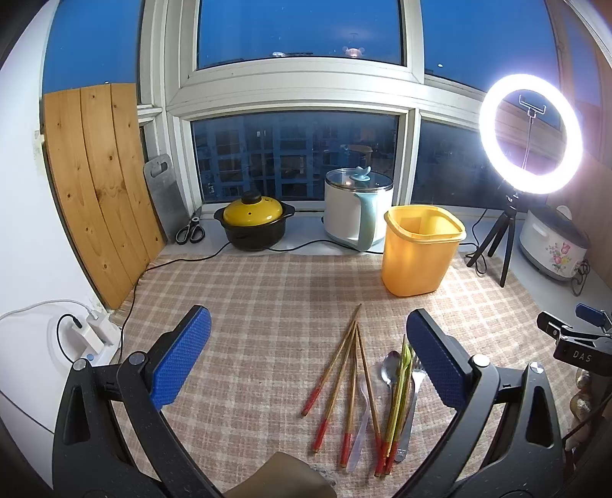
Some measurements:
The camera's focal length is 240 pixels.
1. What depth does the camera see point (390, 400) at? Give it in centimetres. Answer in JSON.
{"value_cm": 24.8}
2. When you look at this picture and think about how far things are from the camera, which would you say is nearer, point (217, 351) or point (311, 100)? Answer in JSON.
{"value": "point (217, 351)"}
3. In terms of distance to the camera, which is greater: point (346, 134) or point (131, 159)? Answer in JSON.
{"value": "point (346, 134)"}
4. Estimate the camera's range to point (458, 235). Give it in centimetres. Answer in JSON.
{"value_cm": 33.7}
5. Less than 30 cm from the camera: is that where point (297, 110) is? Answer in JSON.
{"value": false}
6. Next, the distance between point (131, 159) and point (311, 100). Give it in centimetres. Answer in JSON.
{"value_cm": 46.8}
7. Give me the direct distance from point (390, 400) to point (458, 235). Give it in centimetres. Answer in JSON.
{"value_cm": 27.9}
